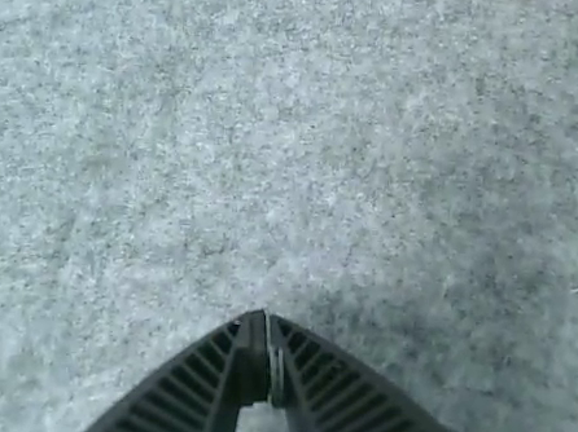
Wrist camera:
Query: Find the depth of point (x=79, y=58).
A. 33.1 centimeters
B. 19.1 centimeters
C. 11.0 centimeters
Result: B
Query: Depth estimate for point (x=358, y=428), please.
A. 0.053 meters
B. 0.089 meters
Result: B
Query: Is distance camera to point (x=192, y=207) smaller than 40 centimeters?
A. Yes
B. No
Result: A
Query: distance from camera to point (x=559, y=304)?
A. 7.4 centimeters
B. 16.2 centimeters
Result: B
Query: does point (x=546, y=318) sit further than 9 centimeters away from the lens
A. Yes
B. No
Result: A
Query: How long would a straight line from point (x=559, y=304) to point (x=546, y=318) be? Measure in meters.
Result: 0.006 meters
